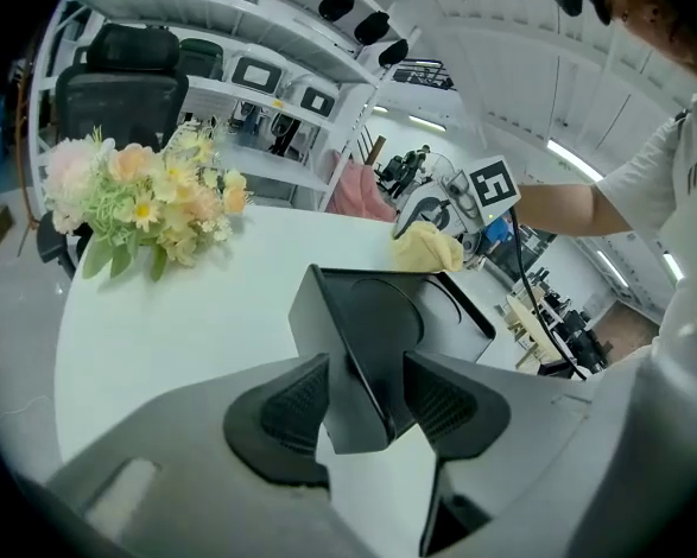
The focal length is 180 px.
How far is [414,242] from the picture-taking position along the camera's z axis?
0.252 meters

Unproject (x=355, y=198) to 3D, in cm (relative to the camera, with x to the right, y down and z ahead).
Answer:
(5.7, -69.3, 146.4)

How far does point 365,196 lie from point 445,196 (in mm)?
1829

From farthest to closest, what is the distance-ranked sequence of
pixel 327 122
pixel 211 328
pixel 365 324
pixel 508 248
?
pixel 508 248
pixel 327 122
pixel 211 328
pixel 365 324

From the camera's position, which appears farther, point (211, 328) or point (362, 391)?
point (211, 328)

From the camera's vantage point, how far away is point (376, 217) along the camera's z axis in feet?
6.081

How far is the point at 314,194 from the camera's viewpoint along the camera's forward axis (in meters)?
1.505

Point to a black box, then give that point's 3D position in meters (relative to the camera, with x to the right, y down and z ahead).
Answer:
(395, 314), at (0.037, 0.028, 0.136)

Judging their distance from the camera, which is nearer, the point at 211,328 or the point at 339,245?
the point at 211,328

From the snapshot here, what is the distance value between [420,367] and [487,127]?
172.51 inches

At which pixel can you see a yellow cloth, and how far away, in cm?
(430, 249), 24.2 cm

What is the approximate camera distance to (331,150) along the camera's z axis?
1.462m

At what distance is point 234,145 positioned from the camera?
1.114 m

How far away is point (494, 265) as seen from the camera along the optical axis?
488.0cm

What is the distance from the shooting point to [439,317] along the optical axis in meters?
0.153

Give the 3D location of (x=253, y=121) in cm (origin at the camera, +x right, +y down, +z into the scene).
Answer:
(-264.4, -417.1, 354.6)

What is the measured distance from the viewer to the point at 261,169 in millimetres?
1017

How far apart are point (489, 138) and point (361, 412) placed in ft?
16.471

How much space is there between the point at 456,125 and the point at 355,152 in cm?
271.1
